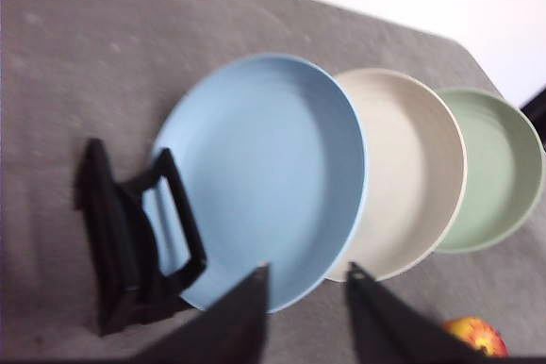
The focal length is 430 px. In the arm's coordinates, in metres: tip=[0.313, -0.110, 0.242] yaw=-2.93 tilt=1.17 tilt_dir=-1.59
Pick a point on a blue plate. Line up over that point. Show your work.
Blue plate: pixel (265, 141)
Going straight down, the gripper lands: below the image
Offset right in the image ≈ 0.022 m
Offset up in the image ≈ 0.197 m
Image right, in the arm's axes = (cos(yaw), sin(yaw)) = (cos(-2.93), sin(-2.93)) = (-0.978, -0.210)
Image up, in the arm's axes = (-sin(yaw), cos(yaw)) = (0.210, -0.978)
Move = offset right * image right + offset up * image up = 0.022 * (-0.978, -0.210) + 0.197 * (0.210, -0.978) = (0.020, -0.197) m
New position = tip + move = (0.313, -0.110) + (0.020, -0.197) = (0.333, -0.307) m
Distance to move = sqrt(0.020^2 + (-0.197)^2) = 0.198 m
Already lined up (within 0.02 m)? 0.198 >= 0.02, so no
